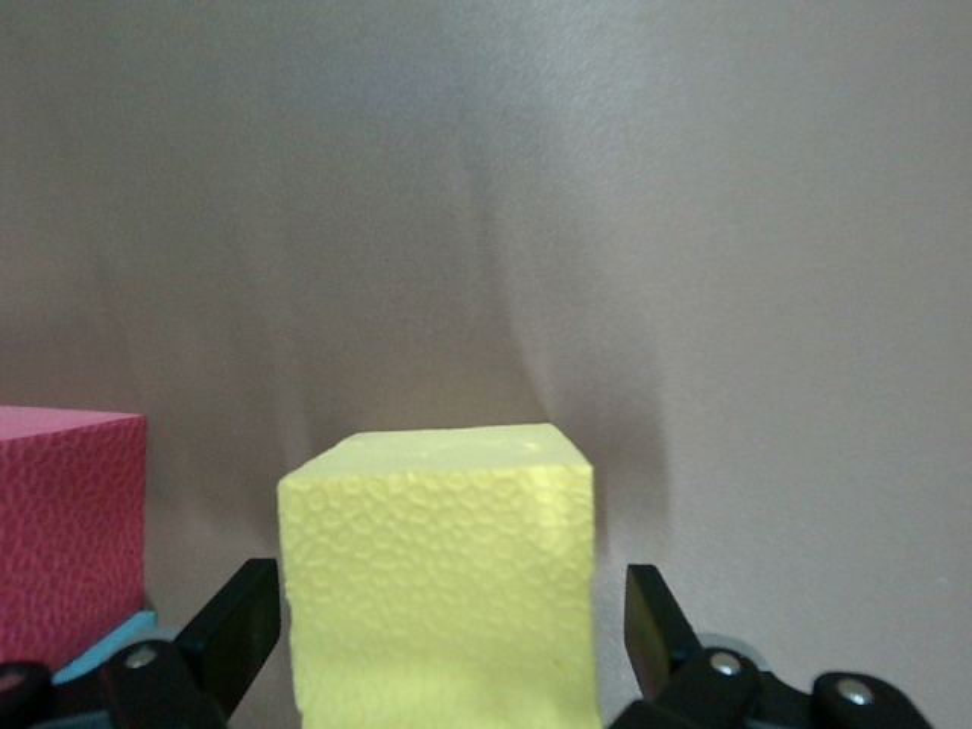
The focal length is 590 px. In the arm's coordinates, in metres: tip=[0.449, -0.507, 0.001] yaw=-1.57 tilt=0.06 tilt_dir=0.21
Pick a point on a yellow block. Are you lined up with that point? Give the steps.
Yellow block: pixel (438, 577)
Where the gripper would land: (453, 593)
Gap right in the image ~ 0.002 m
Gap up in the image ~ 0.027 m
Image right, in the arm's axes = (cos(yaw), sin(yaw)) = (cos(-1.57), sin(-1.57)) = (0.001, -1.000)
Image up, in the arm's axes = (-sin(yaw), cos(yaw)) = (1.000, 0.001)
Move = gap right * image right + gap up * image up = 0.002 * (0.001, -1.000) + 0.027 * (1.000, 0.001) = (0.027, -0.002) m
New position = tip + move = (0.449, -0.507) + (0.027, -0.002) = (0.476, -0.509) m
Distance to move = sqrt(0.027**2 + (-0.002)**2) = 0.027 m
Lined up (within 0.02 m)? 0.027 >= 0.02, so no
